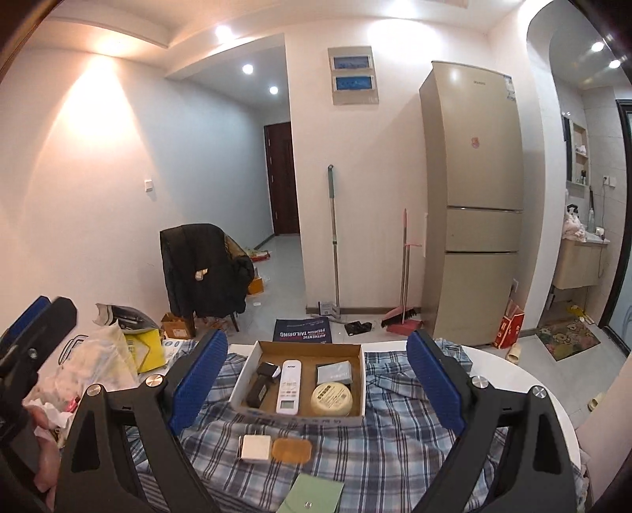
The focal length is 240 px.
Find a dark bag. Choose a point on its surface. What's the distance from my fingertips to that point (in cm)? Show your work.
Where the fingertips would meet: pixel (316, 330), depth ≈ 12.9 cm
Dark bag: pixel (303, 332), depth ≈ 179.6 cm
Ahead = object depth − fingertip depth = 179.6 − 12.9 = 166.7 cm
Right of the fingertips ≈ -8.8 cm
Down from the fingertips ≈ 48.4 cm
Total distance = √(ahead² + right² + down²) = √(166.7² + (-8.8)² + 48.4²) = 173.8 cm
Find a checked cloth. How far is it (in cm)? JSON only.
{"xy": [395, 445], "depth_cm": 30.0}
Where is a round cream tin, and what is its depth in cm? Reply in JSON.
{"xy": [332, 399], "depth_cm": 36.5}
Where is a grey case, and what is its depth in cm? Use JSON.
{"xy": [333, 372], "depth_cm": 43.5}
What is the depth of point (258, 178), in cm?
395.2
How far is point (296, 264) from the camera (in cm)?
319.2
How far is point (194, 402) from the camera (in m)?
0.071
